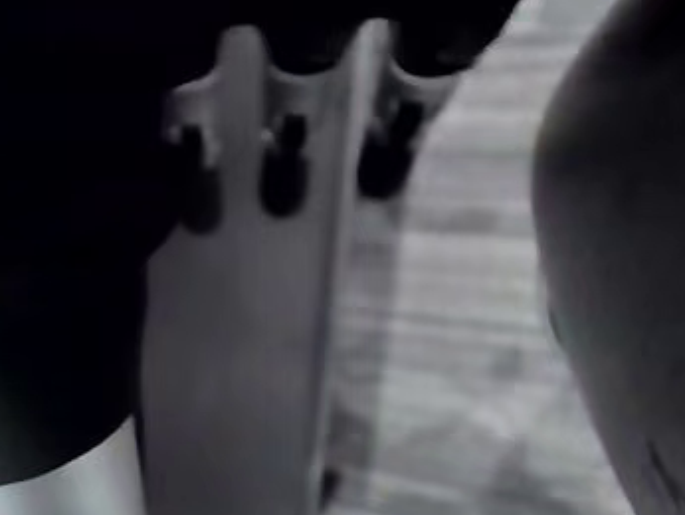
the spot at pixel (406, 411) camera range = 23 inches.
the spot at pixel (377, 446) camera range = 24 inches.
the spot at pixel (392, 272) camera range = 23 inches.
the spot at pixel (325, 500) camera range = 24 inches.
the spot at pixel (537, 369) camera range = 22 inches.
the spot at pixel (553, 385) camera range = 22 inches.
